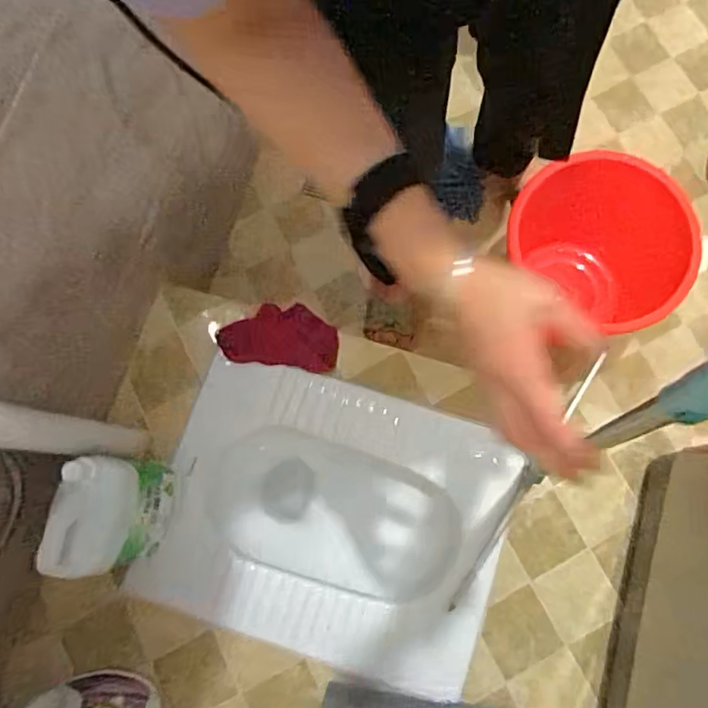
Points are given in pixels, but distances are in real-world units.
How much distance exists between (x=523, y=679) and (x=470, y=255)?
28.40 inches

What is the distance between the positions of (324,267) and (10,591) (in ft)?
2.385

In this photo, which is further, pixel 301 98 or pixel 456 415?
pixel 456 415

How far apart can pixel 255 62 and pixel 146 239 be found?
2.093 ft

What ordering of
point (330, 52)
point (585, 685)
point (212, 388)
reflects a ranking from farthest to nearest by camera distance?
point (212, 388) > point (585, 685) > point (330, 52)

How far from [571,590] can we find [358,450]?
39.3cm

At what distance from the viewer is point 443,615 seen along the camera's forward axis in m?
0.839

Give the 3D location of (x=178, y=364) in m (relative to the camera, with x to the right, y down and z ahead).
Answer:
(-0.282, 0.018, 0.963)

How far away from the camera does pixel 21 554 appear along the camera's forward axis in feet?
2.589

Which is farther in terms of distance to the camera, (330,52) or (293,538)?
(293,538)

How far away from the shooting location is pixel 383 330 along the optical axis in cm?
107.9

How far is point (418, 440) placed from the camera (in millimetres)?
924

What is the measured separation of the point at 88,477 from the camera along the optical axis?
0.727 metres

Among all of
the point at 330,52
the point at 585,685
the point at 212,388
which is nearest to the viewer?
the point at 330,52

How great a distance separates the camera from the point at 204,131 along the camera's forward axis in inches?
38.38

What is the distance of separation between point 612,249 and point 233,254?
707mm

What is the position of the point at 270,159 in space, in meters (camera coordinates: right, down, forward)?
(-0.163, -0.392, 1.175)

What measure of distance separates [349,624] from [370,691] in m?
0.095

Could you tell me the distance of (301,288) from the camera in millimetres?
1160

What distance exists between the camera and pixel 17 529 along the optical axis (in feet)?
2.549

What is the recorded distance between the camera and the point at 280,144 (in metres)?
0.382

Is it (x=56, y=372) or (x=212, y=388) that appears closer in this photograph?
(x=56, y=372)

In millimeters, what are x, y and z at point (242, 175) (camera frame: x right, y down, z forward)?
(-211, -345, 1133)
